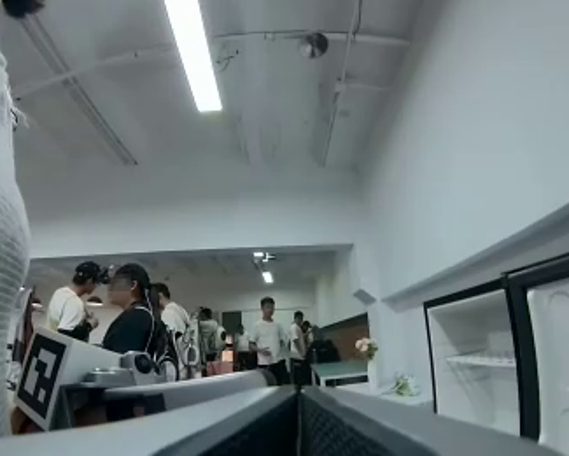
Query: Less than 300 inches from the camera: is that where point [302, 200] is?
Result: yes
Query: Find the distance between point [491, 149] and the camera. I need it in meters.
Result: Around 1.000 meters.
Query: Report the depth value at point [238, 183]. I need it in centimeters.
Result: Its depth is about 298.0 centimeters.
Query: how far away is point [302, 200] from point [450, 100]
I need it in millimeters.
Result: Around 1852 millimeters.
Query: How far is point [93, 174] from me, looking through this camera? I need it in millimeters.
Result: That's 2986 millimeters.
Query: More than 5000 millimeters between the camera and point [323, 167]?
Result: no
